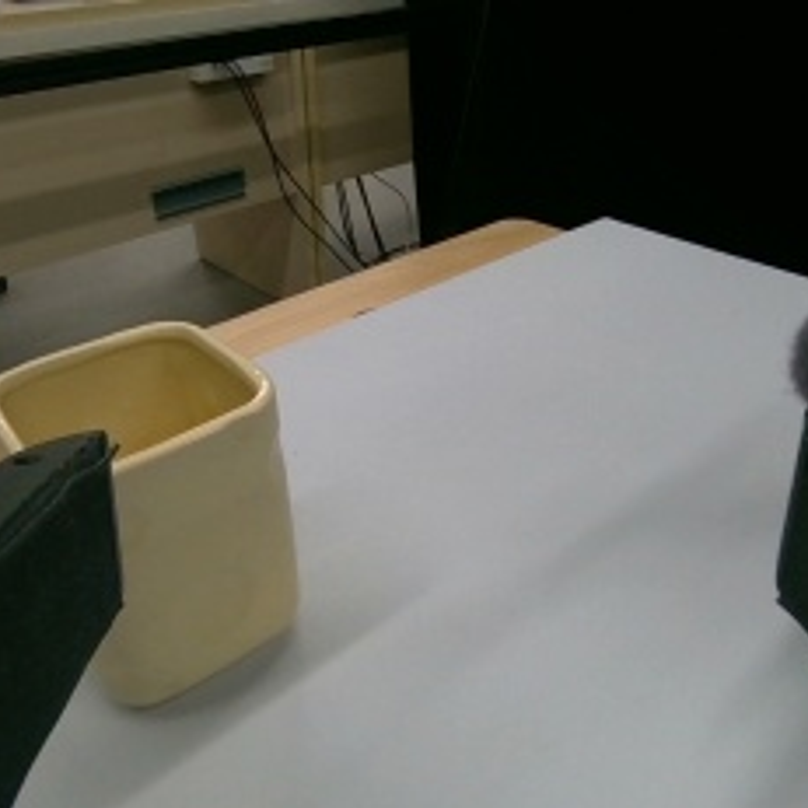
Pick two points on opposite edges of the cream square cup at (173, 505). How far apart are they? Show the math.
Real size ~ 12.8 cm
Edges: (96, 341), (243, 654)
Apparent size = sqrt((243 - 96)**2 + (654 - 341)**2) = 346 px
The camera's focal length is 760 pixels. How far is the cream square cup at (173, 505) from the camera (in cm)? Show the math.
Distance from the camera = focal length * real size / apparent size = 760 * 12.8 / 346 = 28.1 cm
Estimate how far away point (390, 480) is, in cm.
37.9
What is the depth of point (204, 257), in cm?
222.9
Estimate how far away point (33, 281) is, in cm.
216.5
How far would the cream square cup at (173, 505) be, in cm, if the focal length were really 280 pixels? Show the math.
Distance from the camera = focal length * real size / apparent size = 280 * 12.8 / 346 = 10.4 cm
